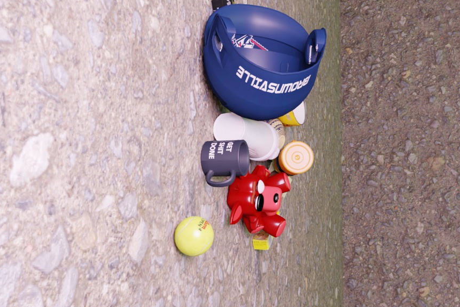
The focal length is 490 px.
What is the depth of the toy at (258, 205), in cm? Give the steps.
Opposite edges: (257, 165), (257, 232)
Actual span parallel to the image plane ~ 15.2 cm
Apparent span = 232 - 165 = 67 px
Distance from the camera = focal length * actual span / apparent span = 490 * 15.2 / 67 = 111.2 cm
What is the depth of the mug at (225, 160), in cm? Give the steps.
Opposite edges: (200, 163), (249, 163)
Actual span parallel to the image plane ~ 9.6 cm
Apparent span = 249 - 200 = 49 px
Distance from the camera = focal length * actual span / apparent span = 490 * 9.6 / 49 = 96.0 cm
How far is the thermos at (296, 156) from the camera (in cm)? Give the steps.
Opposite edges: (273, 162), (313, 162)
Actual span parallel to the image plane ~ 10.1 cm
Apparent span = 313 - 273 = 40 px
Distance from the camera = focal length * actual span / apparent span = 490 * 10.1 / 40 = 123.7 cm
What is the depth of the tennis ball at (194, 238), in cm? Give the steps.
Opposite edges: (173, 235), (214, 235)
Actual span parallel to the image plane ~ 6.8 cm
Apparent span = 214 - 173 = 41 px
Distance from the camera = focal length * actual span / apparent span = 490 * 6.8 / 41 = 81.3 cm
